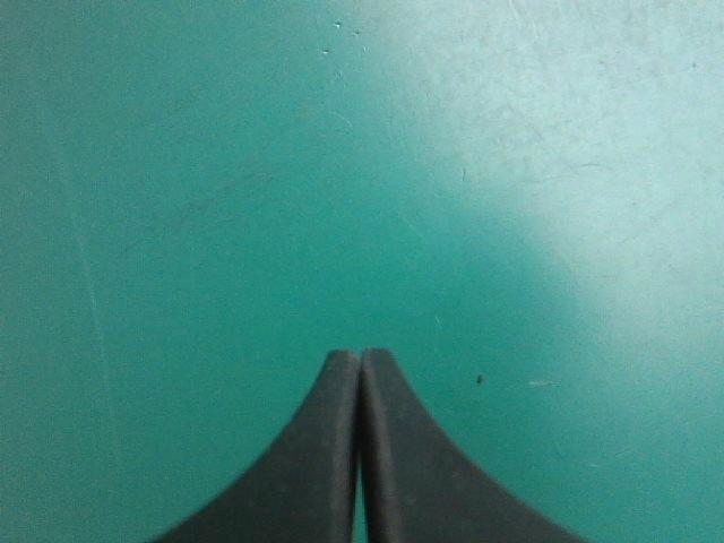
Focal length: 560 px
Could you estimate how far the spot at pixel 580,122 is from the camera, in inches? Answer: Roughly 9 inches.
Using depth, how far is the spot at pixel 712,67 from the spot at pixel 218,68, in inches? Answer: ~8 inches
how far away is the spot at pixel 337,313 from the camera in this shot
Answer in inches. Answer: Roughly 10 inches.
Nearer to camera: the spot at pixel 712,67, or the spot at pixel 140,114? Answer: The spot at pixel 712,67 is the nearer one.
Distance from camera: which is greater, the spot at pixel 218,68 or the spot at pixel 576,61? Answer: The spot at pixel 218,68 is more distant.
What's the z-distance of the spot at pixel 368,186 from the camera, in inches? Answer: It's about 10 inches away.
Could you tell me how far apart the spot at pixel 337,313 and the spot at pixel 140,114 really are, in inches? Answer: Roughly 6 inches.
